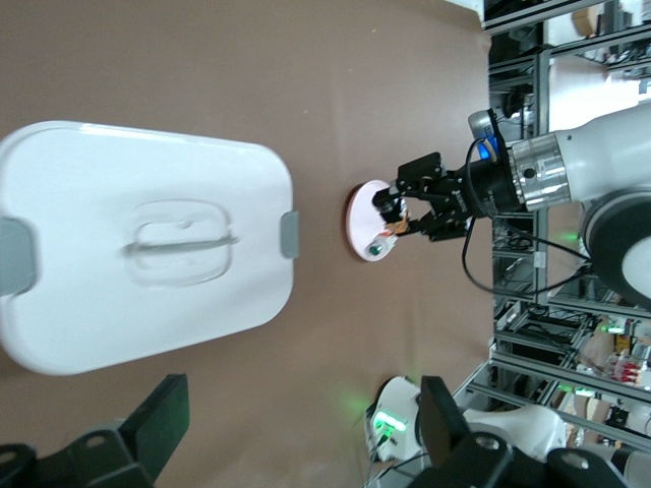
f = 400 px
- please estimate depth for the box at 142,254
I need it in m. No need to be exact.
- 0.41 m
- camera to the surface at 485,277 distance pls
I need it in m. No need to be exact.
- 1.40 m
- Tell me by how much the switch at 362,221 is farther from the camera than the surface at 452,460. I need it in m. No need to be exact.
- 0.78 m
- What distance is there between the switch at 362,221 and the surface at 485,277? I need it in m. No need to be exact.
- 0.73 m
